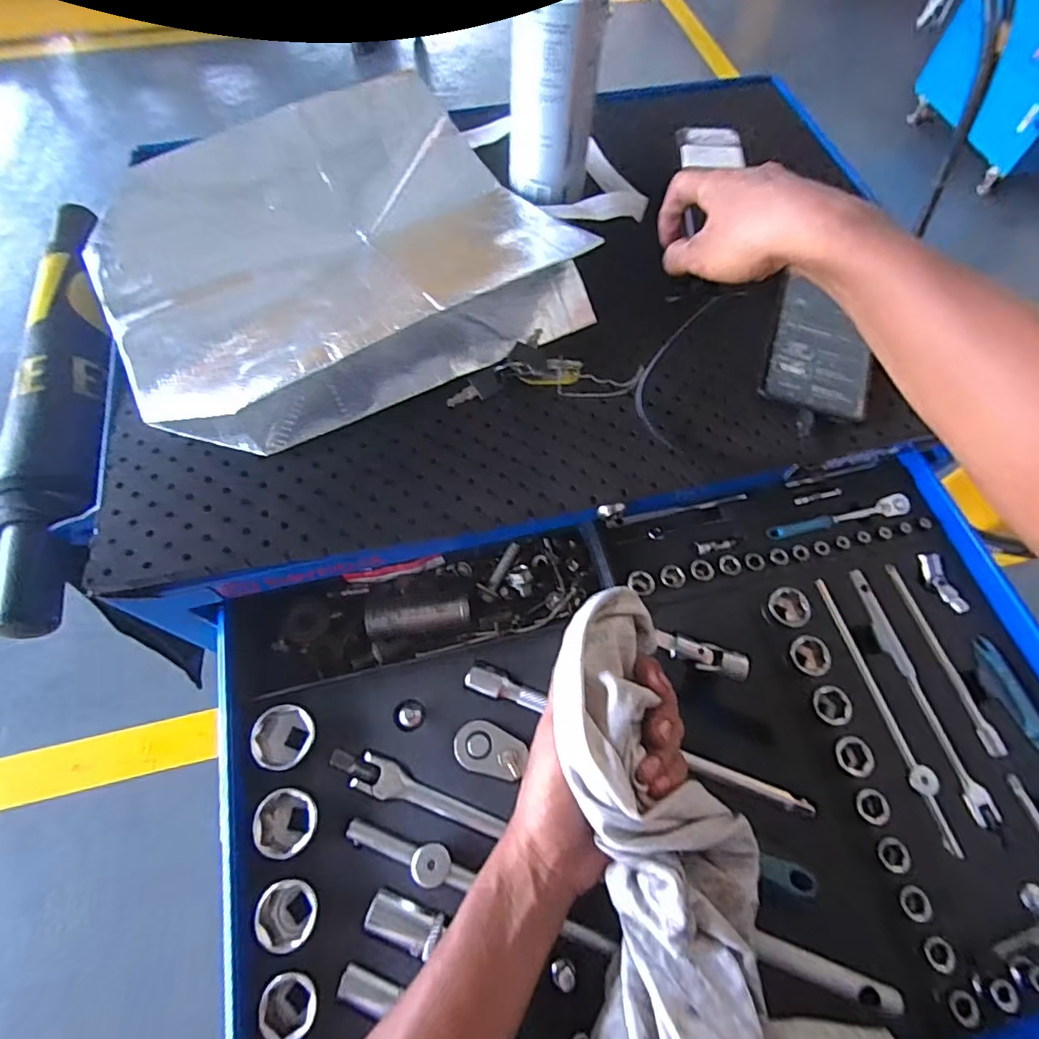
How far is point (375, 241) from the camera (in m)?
0.42
